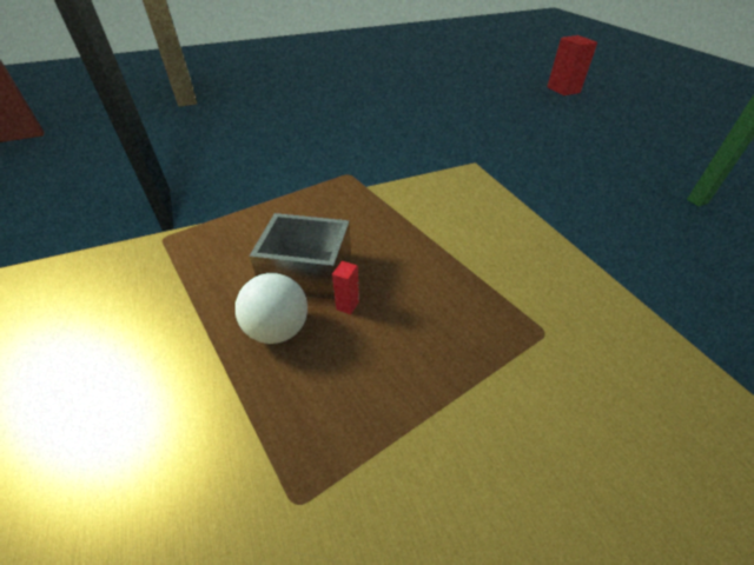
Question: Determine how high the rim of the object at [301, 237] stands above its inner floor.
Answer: 49 millimeters.

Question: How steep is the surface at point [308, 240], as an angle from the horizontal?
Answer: 90 degrees.

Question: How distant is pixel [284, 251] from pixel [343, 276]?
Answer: 143 millimeters.

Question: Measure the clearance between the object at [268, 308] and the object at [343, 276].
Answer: 32 millimeters.

